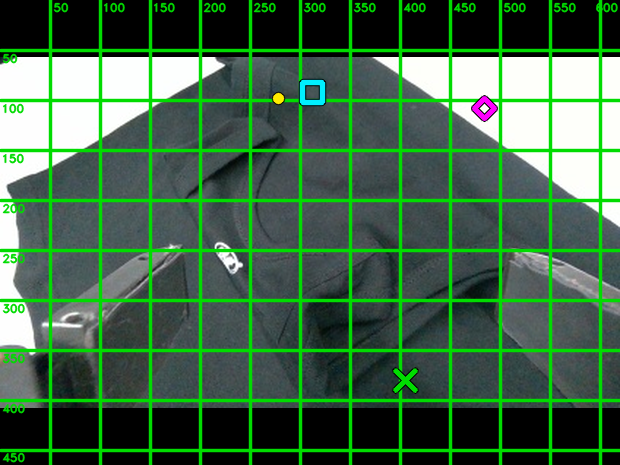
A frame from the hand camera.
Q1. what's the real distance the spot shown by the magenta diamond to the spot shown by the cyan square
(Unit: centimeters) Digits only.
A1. 13.1

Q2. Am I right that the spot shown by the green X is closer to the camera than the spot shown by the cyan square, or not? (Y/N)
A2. Y

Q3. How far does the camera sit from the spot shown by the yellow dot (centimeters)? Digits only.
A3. 22.8

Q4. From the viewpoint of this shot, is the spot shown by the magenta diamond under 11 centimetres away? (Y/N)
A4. N

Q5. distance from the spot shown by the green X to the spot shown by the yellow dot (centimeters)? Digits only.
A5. 19.7

